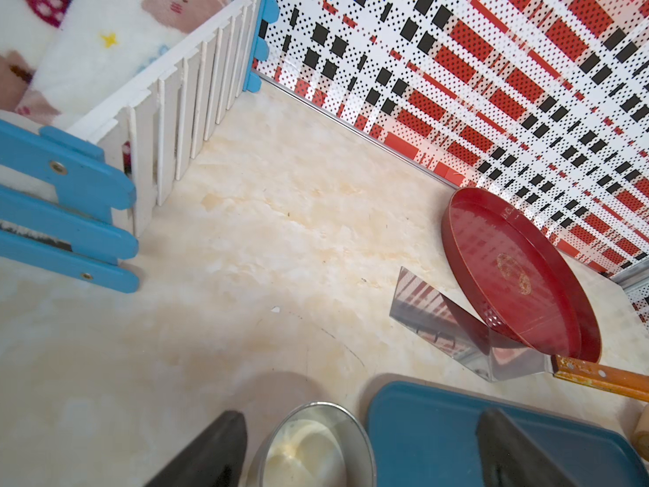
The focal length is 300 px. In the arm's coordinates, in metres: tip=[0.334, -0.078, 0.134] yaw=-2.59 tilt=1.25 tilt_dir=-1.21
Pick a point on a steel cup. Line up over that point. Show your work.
Steel cup: pixel (311, 466)
Going straight down, the gripper lands at: (259, 479)
Gap right in the picture ≈ 0.031 m
Gap up in the picture ≈ 0.009 m
Picture right, in the arm's axes = (cos(yaw), sin(yaw)) = (cos(-2.59), sin(-2.59)) = (-0.852, -0.524)
Picture up, in the arm's axes = (-sin(yaw), cos(yaw)) = (0.524, -0.852)
Move = gap right × picture right + gap up × picture up = 0.031 × (-0.852, -0.524) + 0.009 × (0.524, -0.852) = (-0.022, -0.024) m
Goal = tip + move = (0.334, -0.078) + (-0.022, -0.024) = (0.312, -0.102) m
Distance to move = √((-0.022)² + (-0.024)²) = 0.033 m
Already lined up (within 0.02 m)? 0.033 ≥ 0.02, so no
